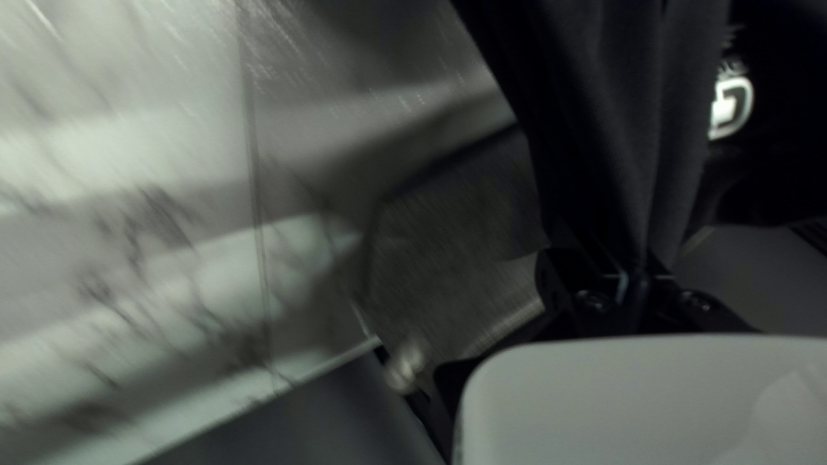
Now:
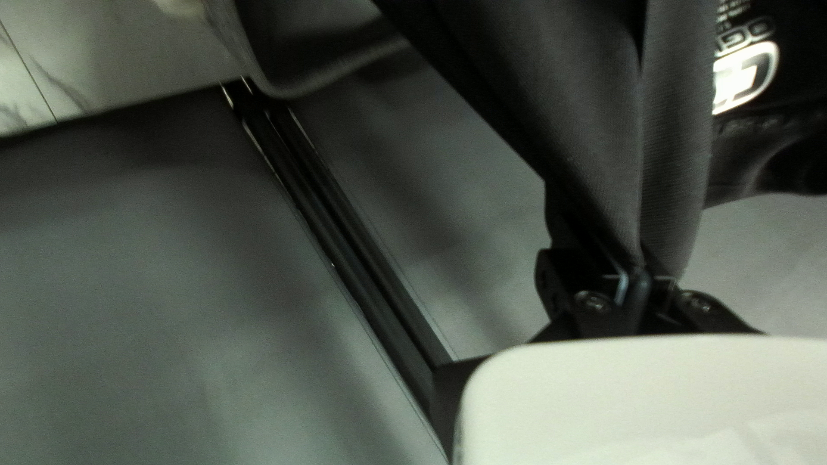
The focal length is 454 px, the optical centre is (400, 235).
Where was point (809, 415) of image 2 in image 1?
on the gripper
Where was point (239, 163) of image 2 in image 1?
[390, 409]
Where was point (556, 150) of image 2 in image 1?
moved
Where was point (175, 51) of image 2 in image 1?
[355, 341]
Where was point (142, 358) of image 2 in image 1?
out of view
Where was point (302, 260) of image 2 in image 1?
out of view
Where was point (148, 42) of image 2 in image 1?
[342, 343]
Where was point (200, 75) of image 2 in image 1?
[365, 347]
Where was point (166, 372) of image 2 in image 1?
out of view
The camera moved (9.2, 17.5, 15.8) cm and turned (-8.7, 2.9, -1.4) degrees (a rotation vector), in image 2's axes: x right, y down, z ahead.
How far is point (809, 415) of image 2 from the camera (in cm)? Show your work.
In image 1: it moves with the camera, so can't triangulate
Depth ≈ 6.6 cm
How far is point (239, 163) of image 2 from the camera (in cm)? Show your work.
In image 1: (390, 409)
Lens distortion: small
With the camera's turn undone = (390, 409) rotated by (8.7, -2.9, 1.4) degrees = (365, 334)
Shift in y = 334 - 163 = 171 px
Pixels from centre = 334 - 235 = 99 px
Depth = (focal length × move down - pixels from centre × move ahead) / shift = (454 × 17.5 - 99 × 15.8) / 171 = (7945 - 1564.2) / 171 = 6380.8 / 171 = 37.3 cm
